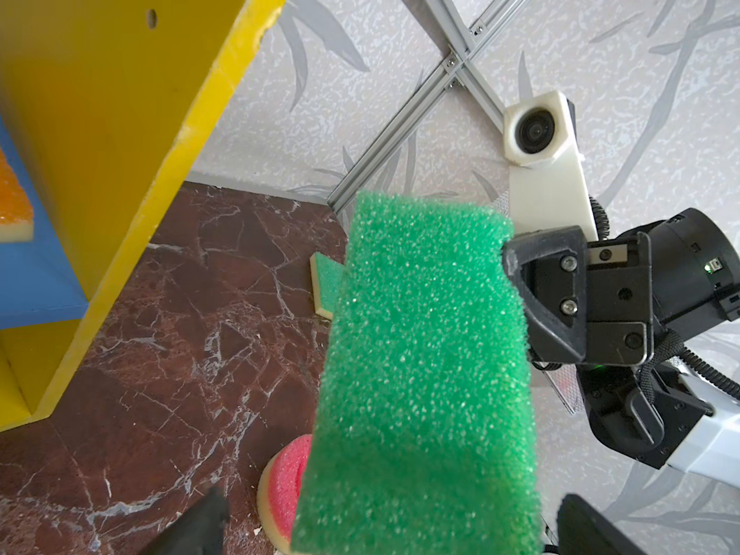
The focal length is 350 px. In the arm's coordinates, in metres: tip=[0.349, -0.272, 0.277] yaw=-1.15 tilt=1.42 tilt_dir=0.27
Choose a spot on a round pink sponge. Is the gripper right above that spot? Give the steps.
Round pink sponge: at (281, 479)
Where the gripper would land: (386, 518)
Offset right in the picture ≈ 0.082 m (measured in the arm's xy plane; from this camera angle, the point appears left of the landing spot)
Offset up in the picture ≈ 0.127 m
Picture right, in the arm's axes = (cos(yaw), sin(yaw)) = (cos(-1.15), sin(-1.15)) = (0.408, -0.913)
Picture up, in the arm's axes = (-sin(yaw), cos(yaw)) = (0.913, 0.408)
Move = offset right × picture right + offset up × picture up = 0.082 × (0.408, -0.913) + 0.127 × (0.913, 0.408) = (0.149, -0.023) m
New position = tip + move = (0.349, -0.272) + (0.149, -0.023) = (0.498, -0.295) m
Length of the move = √(0.149² + (-0.023)²) = 0.151 m
Lined up (within 0.02 m)? 0.151 ≥ 0.02, so no
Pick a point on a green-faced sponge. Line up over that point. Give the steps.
Green-faced sponge: at (421, 382)
Where the gripper would land: (386, 518)
Offset right in the picture ≈ -0.003 m
Offset up in the picture ≈ 0.031 m
Picture right, in the arm's axes = (cos(yaw), sin(yaw)) = (cos(-1.15), sin(-1.15)) = (0.408, -0.913)
Picture up, in the arm's axes = (-sin(yaw), cos(yaw)) = (0.913, 0.408)
Move = offset right × picture right + offset up × picture up = -0.003 × (0.408, -0.913) + 0.031 × (0.913, 0.408) = (0.027, 0.015) m
New position = tip + move = (0.349, -0.272) + (0.027, 0.015) = (0.376, -0.257) m
Length of the move = √(0.027² + 0.015²) = 0.031 m
Lined up to begin with (within 0.02 m)? 0.031 ≥ 0.02, so no
